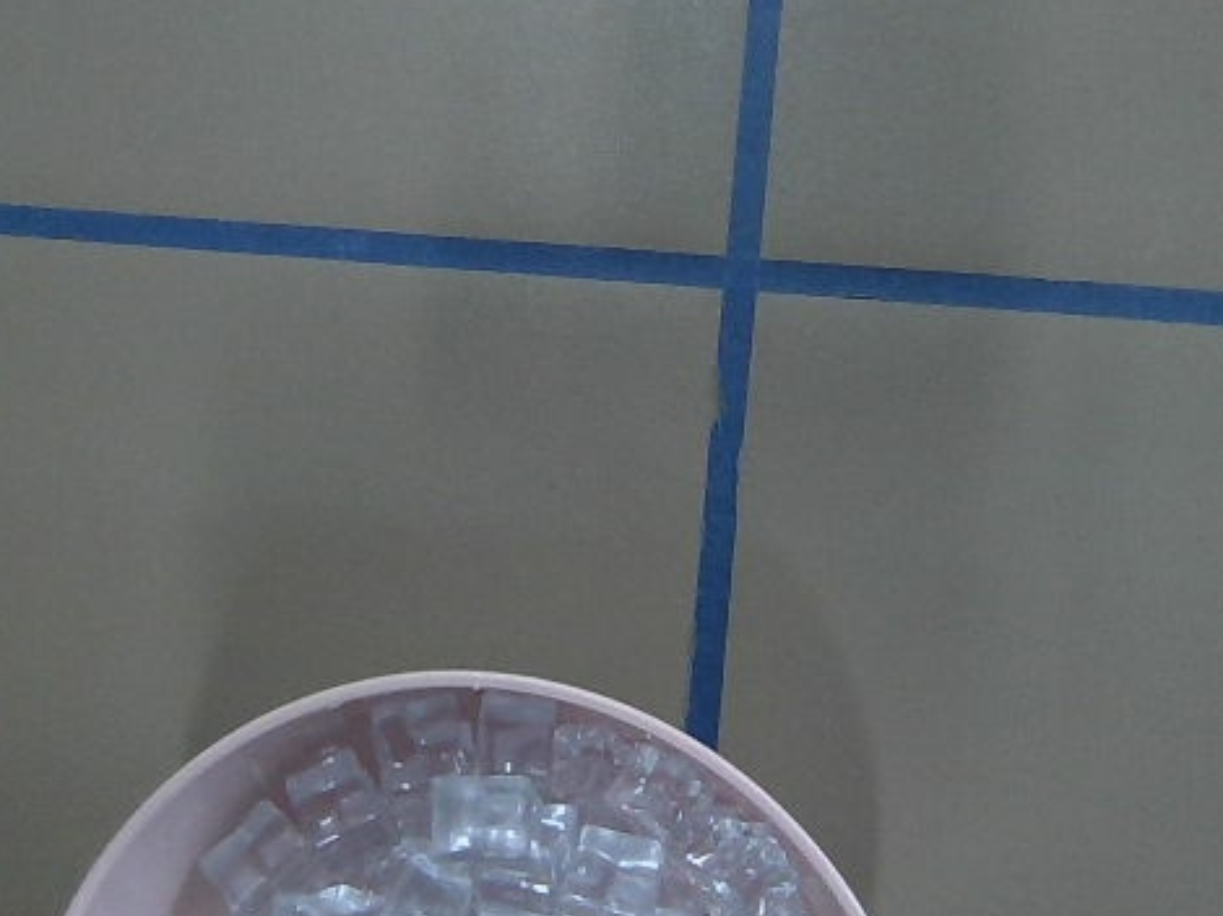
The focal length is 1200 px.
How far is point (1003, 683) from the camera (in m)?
0.351
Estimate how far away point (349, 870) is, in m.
0.316
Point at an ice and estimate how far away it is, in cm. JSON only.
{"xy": [513, 724], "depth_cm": 30.2}
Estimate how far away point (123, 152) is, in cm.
38.5
